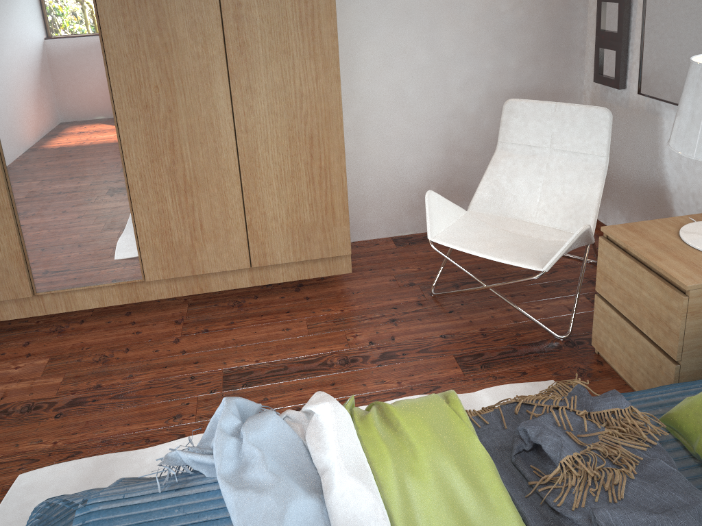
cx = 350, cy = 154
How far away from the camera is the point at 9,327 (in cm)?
265

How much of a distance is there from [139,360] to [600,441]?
173cm

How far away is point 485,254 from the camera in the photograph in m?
2.36

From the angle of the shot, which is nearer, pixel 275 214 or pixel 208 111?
pixel 208 111

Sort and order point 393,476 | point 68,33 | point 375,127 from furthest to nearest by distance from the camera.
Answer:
point 375,127, point 68,33, point 393,476

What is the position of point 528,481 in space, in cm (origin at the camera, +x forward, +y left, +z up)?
(130, -39, -71)

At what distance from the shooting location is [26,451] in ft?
6.32

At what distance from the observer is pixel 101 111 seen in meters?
2.29

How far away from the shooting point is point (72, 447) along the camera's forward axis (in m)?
1.93

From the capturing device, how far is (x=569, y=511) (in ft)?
3.84

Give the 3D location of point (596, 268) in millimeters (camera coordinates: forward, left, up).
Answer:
(2846, -1166, -544)

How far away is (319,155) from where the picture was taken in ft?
8.13

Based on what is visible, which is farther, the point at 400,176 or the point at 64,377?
the point at 400,176

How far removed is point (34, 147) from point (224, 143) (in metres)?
0.71

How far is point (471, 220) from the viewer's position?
2.73 metres

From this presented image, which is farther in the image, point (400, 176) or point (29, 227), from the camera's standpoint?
point (400, 176)

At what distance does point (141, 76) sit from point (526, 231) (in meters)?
1.75

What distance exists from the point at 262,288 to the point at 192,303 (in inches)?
12.8

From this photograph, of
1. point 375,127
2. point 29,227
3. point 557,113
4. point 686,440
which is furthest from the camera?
point 375,127

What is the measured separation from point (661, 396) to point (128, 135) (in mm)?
1975

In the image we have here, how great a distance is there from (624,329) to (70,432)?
1.89 meters

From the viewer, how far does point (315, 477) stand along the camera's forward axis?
4.40 ft

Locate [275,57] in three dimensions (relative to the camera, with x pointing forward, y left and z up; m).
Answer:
(2.34, 0.29, 0.38)
